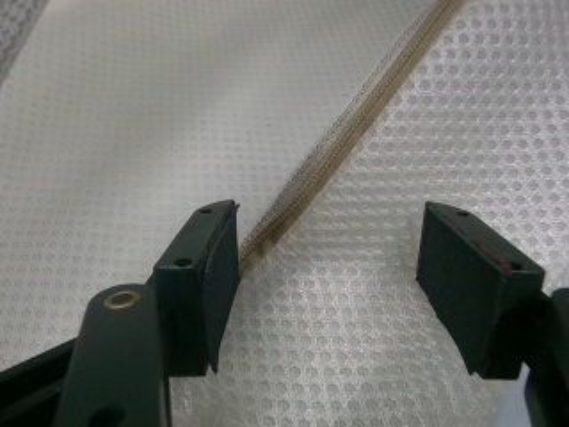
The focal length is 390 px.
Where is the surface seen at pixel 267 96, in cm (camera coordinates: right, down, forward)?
(-0.7, -4.6, 15.4)

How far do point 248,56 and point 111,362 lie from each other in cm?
14.5

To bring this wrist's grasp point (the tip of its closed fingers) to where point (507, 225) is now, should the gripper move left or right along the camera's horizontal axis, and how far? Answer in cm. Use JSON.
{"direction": "right", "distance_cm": 4.5}

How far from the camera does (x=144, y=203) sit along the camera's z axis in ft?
0.411

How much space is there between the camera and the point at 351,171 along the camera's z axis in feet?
0.331

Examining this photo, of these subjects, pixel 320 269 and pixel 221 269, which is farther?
pixel 320 269

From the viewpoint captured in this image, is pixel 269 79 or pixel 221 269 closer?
pixel 221 269

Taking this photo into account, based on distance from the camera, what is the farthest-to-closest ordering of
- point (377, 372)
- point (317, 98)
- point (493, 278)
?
1. point (317, 98)
2. point (377, 372)
3. point (493, 278)

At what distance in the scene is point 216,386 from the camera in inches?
3.34

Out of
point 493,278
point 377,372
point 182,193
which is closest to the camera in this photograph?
point 493,278

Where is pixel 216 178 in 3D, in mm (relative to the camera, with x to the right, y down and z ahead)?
(-24, -12, 134)

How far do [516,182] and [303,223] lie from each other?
55 mm

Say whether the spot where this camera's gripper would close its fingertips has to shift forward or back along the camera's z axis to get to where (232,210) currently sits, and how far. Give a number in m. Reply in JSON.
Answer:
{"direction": "back", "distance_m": 0.027}

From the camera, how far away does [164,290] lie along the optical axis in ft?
0.204

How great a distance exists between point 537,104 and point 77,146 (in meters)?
0.153

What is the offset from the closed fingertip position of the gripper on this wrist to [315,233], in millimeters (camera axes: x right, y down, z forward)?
(-4, -2, -13)

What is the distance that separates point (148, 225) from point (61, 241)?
30mm

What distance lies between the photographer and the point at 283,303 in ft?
0.308

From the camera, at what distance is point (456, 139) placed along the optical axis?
0.326 ft

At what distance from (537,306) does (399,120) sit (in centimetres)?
5.7

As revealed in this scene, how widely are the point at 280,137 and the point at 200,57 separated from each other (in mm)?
58

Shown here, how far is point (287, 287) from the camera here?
96mm

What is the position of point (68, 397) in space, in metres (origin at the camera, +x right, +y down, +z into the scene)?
(-0.024, 0.021, 0.044)

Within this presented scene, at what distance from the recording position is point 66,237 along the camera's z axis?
12.4 centimetres

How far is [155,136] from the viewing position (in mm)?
147

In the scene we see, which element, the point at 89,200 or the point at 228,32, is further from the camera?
the point at 228,32

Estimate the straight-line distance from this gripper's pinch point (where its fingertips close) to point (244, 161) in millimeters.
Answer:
45
